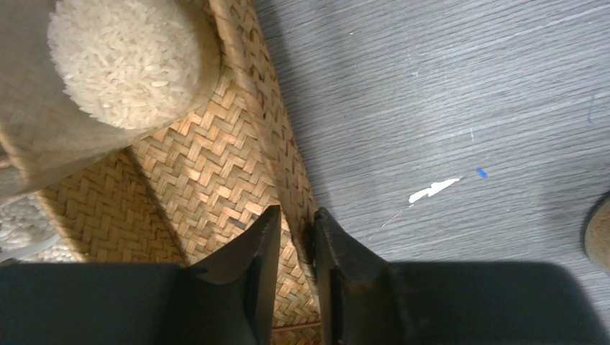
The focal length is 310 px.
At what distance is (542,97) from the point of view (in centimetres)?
15.3

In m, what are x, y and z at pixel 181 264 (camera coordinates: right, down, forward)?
(-0.079, 0.058, 0.204)

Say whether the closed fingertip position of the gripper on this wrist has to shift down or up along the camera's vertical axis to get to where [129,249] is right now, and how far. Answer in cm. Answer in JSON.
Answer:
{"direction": "down", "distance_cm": 2.1}

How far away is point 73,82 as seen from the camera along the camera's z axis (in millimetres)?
116

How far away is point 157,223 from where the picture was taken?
19.4 cm

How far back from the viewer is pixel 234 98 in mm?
166

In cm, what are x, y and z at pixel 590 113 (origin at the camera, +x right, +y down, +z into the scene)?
(14.4, -3.1, 15.3)

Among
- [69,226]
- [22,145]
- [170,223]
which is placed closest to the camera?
[22,145]

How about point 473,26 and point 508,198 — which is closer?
point 473,26

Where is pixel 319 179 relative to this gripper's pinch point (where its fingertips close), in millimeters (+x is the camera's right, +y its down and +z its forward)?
(13, -16, 32)

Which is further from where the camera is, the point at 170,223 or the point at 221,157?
the point at 170,223

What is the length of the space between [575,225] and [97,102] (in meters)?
0.25

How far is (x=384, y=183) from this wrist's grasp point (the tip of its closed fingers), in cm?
6.0

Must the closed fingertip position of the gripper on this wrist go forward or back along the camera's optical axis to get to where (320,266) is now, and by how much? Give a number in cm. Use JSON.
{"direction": "back", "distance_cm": 4.7}

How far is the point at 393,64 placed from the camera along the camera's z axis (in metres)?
0.15

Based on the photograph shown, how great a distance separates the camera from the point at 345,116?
0.17 meters

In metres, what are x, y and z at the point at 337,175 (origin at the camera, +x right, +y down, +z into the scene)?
(0.021, 0.000, 0.179)

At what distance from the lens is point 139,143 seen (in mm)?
182

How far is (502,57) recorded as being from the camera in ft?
0.48

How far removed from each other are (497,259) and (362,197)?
0.307ft

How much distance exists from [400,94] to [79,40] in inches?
5.51

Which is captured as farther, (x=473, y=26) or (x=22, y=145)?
(x=473, y=26)

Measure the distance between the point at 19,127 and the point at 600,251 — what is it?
10.67 inches

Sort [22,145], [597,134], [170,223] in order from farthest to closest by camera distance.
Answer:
[170,223] → [597,134] → [22,145]

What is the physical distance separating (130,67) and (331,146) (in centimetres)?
10.2

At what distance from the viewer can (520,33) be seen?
0.470ft

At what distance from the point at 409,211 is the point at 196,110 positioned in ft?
0.44
